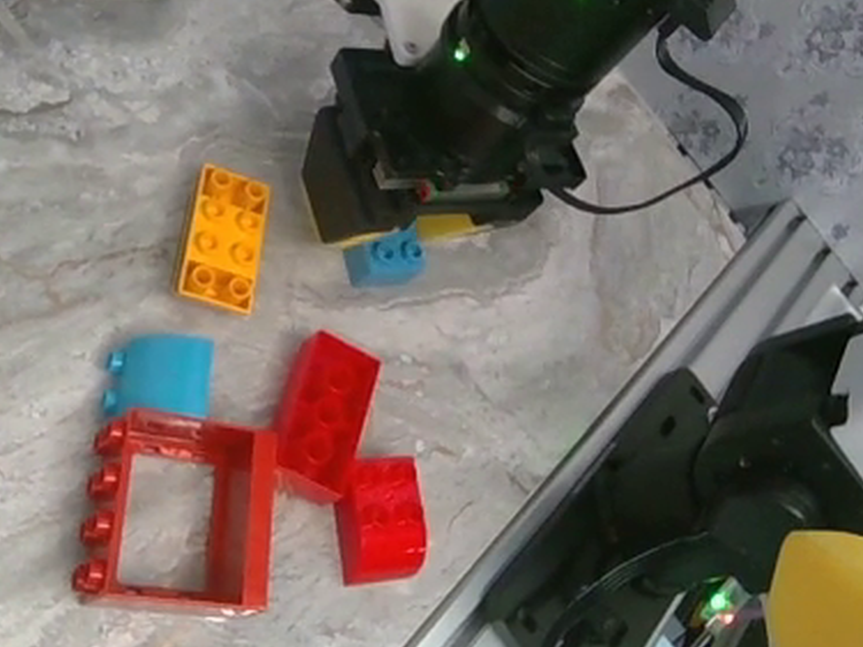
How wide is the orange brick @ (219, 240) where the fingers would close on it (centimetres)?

Somewhere near 3.3 centimetres.

